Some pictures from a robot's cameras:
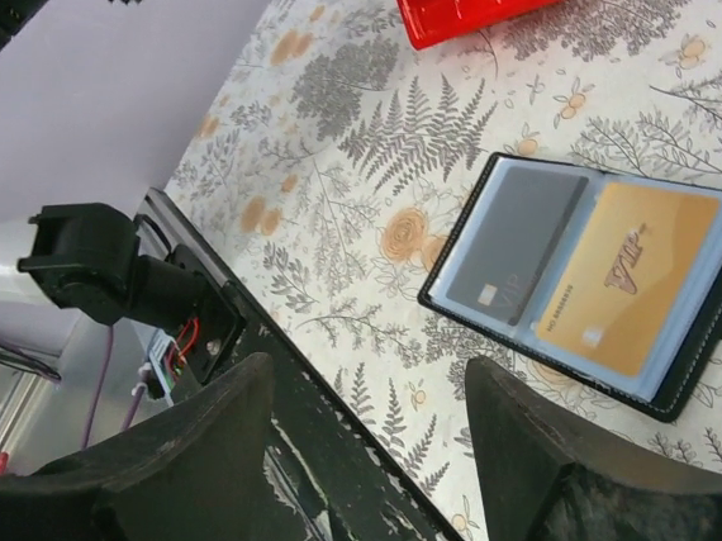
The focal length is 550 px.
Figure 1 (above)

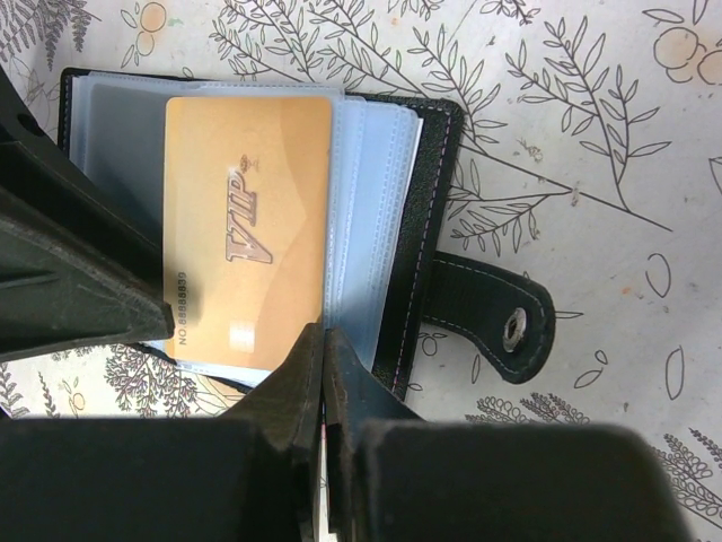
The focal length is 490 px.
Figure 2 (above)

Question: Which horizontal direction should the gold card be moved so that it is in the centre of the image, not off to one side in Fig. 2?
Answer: right

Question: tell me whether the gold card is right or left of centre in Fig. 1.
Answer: right

